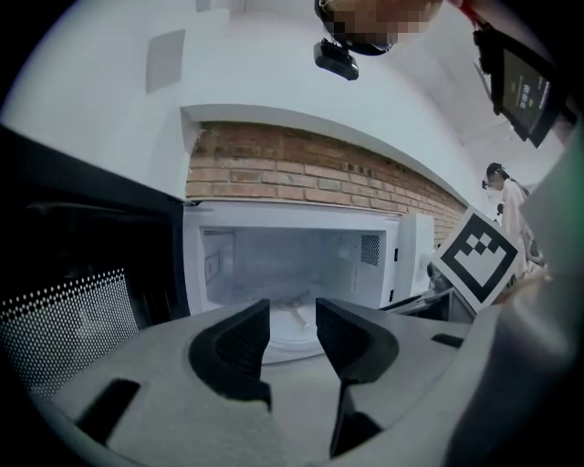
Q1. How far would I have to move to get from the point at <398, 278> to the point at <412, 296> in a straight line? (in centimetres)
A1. 4.6 cm

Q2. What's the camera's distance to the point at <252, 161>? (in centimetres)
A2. 51.6 cm

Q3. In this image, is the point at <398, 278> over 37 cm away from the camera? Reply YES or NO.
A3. NO

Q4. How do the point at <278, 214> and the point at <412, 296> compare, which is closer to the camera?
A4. the point at <278, 214>

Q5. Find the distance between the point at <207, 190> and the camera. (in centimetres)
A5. 47.3 cm

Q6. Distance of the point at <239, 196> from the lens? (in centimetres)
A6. 50.6 cm

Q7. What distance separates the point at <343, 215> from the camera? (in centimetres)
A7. 18.4 cm

